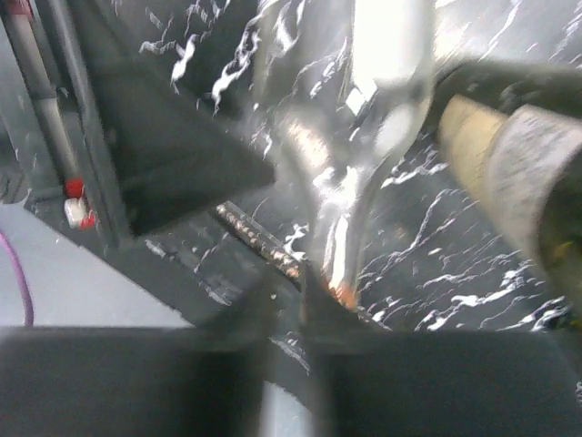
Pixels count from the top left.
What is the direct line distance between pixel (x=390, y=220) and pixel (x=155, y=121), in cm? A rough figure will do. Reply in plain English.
A string stretched from pixel (x=390, y=220) to pixel (x=155, y=121) would measure 22 cm.
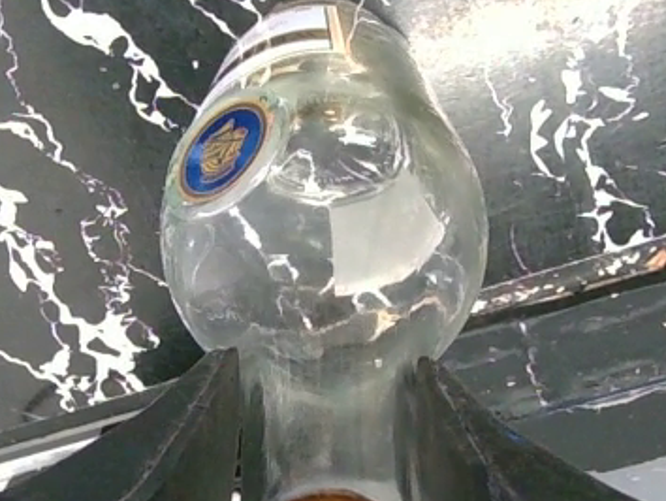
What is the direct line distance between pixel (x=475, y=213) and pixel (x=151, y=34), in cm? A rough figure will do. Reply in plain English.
A string stretched from pixel (x=475, y=213) to pixel (x=151, y=34) would measure 18 cm.
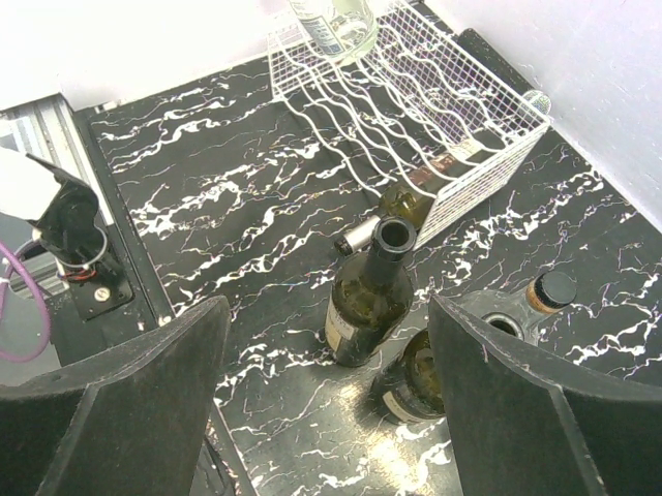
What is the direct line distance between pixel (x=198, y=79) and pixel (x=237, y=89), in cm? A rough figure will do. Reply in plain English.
A string stretched from pixel (x=198, y=79) to pixel (x=237, y=89) would measure 8 cm.
